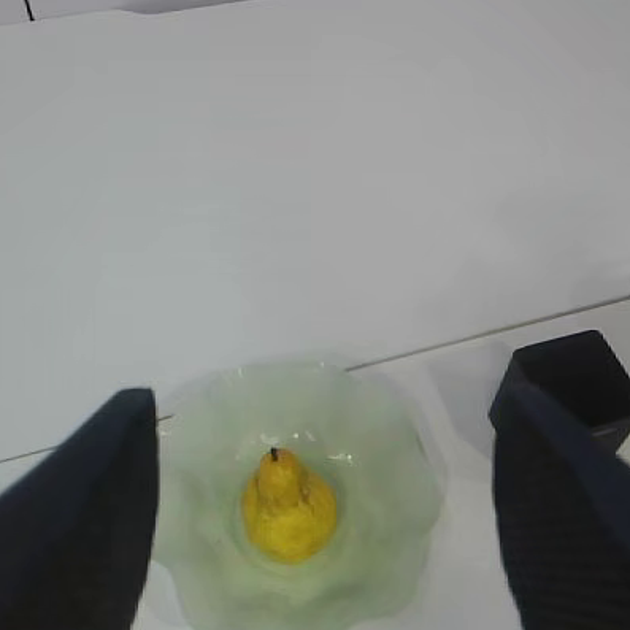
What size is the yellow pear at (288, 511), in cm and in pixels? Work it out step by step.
Real size: about 6.9 cm
Opposite edges: (251, 479), (324, 543)
Size in the image = sqrt((324 - 251)^2 + (543 - 479)^2) = 97 px
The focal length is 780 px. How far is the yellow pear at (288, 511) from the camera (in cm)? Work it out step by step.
Depth = focal length * real size / size in the image = 780 * 6.9 / 97 = 55.5 cm
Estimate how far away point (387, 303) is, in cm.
75.0
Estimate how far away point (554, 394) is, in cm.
57.7
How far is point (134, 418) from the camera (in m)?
0.105
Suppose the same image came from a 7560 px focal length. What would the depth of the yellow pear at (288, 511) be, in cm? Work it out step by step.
Depth = focal length * real size / size in the image = 7560 * 6.9 / 97 = 537.8 cm
